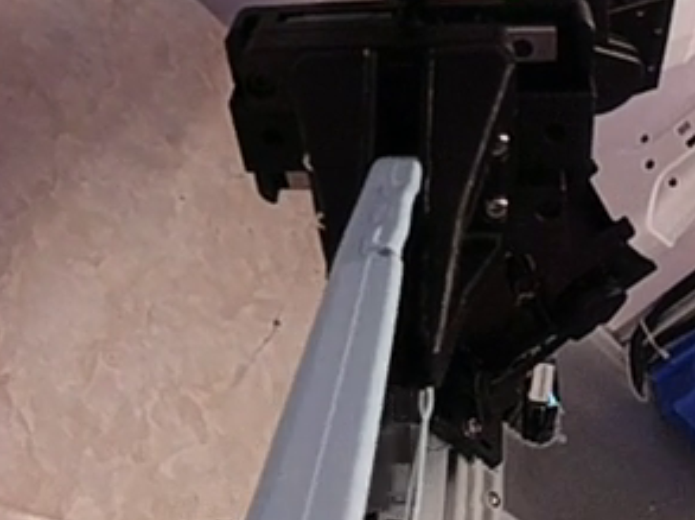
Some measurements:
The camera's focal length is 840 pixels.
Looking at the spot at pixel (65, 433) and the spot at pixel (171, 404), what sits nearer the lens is the spot at pixel (65, 433).
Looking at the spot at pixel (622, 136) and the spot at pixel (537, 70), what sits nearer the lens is the spot at pixel (537, 70).
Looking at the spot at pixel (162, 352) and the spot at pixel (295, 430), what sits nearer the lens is the spot at pixel (295, 430).
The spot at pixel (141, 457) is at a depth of 33.7 cm.
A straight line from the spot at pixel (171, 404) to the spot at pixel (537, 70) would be 22.7 cm long.
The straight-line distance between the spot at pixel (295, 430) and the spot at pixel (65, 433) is 25.4 cm.
